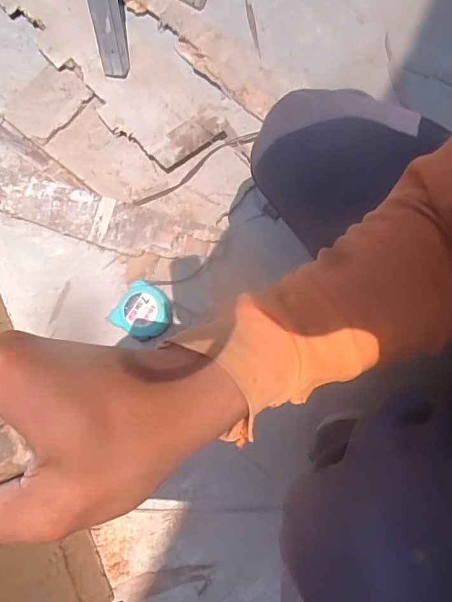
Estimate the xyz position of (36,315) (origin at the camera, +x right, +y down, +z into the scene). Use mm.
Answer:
(-290, 22, 721)

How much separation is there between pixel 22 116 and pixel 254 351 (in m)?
0.78

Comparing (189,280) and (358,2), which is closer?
(189,280)

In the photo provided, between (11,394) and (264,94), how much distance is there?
29.54 inches

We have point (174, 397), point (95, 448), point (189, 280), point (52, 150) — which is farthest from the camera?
point (52, 150)

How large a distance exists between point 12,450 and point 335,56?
848mm

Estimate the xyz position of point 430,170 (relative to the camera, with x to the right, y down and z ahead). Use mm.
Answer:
(131, -84, 303)

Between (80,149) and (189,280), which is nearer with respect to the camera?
(189,280)

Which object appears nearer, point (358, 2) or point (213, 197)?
point (213, 197)

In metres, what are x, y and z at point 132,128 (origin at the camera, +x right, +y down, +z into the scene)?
(-0.152, -0.278, 0.760)

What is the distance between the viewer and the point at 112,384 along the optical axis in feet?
0.60

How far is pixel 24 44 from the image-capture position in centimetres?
89.1

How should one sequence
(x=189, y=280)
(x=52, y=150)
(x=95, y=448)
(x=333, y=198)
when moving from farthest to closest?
(x=52, y=150)
(x=189, y=280)
(x=333, y=198)
(x=95, y=448)

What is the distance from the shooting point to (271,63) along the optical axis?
80.4cm

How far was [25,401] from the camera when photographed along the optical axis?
0.16 m

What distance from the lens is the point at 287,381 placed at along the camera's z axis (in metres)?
0.23

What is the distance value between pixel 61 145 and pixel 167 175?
0.654ft

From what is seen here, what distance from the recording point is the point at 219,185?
74.2 centimetres

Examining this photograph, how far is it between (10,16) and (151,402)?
1009mm

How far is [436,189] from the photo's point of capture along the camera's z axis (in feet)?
0.95

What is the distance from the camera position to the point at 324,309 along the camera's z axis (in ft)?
0.81

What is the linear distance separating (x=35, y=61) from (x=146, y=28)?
21.4cm

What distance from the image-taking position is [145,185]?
2.459 ft
